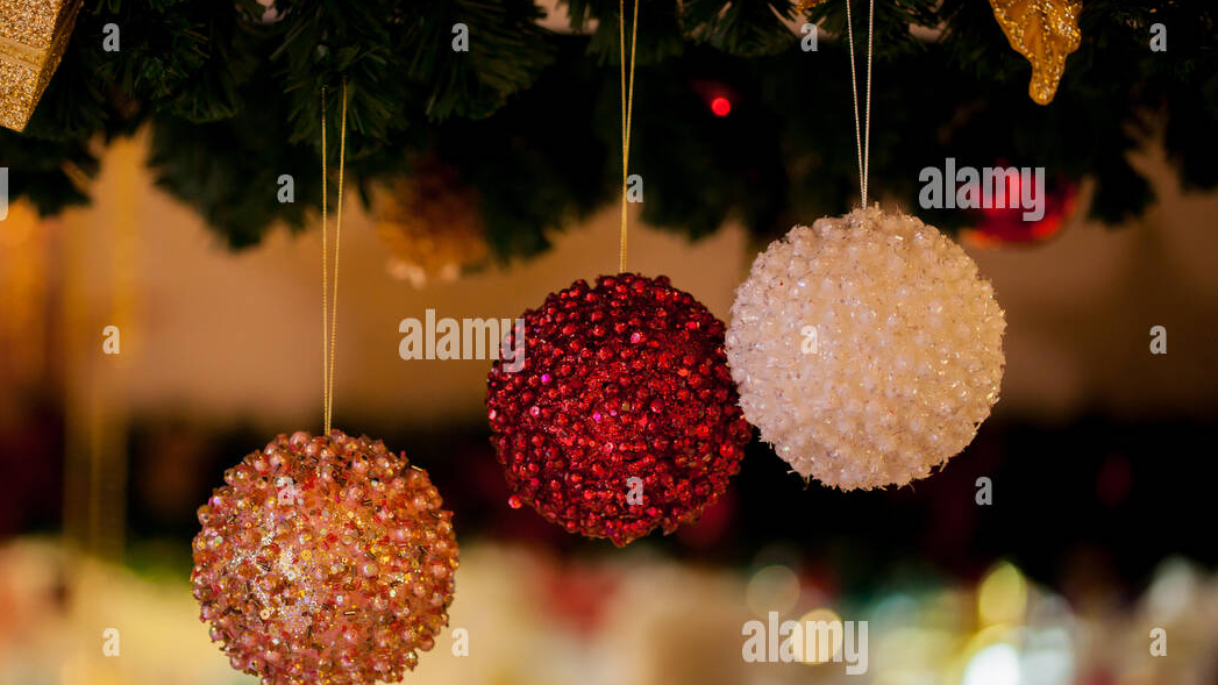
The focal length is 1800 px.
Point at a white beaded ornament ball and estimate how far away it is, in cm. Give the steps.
Position in the image: (864, 349)
Edges: (819, 220), (916, 477)
Size in pixels = sqrt((916 - 819)**2 + (477 - 220)**2) = 275 px
Physical size ~ 7.5 cm
Distance = focal length * physical size / size in pixels = 1800 * 7.5 / 275 = 49.1 cm
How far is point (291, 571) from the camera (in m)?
0.53
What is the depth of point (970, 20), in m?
0.56
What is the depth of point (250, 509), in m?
0.54
